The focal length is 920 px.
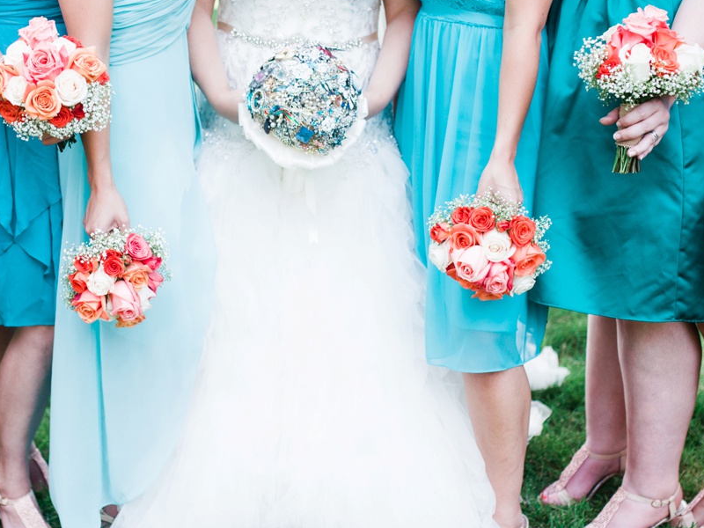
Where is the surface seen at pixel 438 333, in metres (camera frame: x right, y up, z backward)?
(0.30, -0.24, -3.15)

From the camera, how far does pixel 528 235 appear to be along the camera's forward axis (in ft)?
8.90

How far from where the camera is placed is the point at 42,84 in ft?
8.38

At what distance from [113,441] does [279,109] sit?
132 cm

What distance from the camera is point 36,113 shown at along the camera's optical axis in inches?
100

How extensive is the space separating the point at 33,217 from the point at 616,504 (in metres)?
2.37

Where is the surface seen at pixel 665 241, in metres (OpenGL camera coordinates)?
(1.02, 0.07, -3.02)

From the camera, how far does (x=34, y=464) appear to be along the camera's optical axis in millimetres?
3832

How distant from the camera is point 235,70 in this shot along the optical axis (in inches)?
134

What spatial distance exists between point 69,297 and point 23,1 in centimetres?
104

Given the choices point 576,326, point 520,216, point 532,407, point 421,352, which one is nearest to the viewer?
point 520,216

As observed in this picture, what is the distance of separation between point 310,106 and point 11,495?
1868 mm

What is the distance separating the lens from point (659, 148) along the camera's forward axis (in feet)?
9.79

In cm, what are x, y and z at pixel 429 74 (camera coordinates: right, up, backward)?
(27, 66, -322)

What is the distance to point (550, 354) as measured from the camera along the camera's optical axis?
4815mm

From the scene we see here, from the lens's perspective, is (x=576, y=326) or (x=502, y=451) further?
(x=576, y=326)

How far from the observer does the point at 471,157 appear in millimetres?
3079

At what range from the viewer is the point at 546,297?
3.16m

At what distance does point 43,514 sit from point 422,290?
174cm

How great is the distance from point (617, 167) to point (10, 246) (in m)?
2.04

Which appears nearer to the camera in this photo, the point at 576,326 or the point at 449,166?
the point at 449,166

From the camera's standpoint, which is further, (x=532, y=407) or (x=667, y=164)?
(x=532, y=407)

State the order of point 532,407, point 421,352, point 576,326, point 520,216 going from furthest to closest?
point 576,326 → point 532,407 → point 421,352 → point 520,216
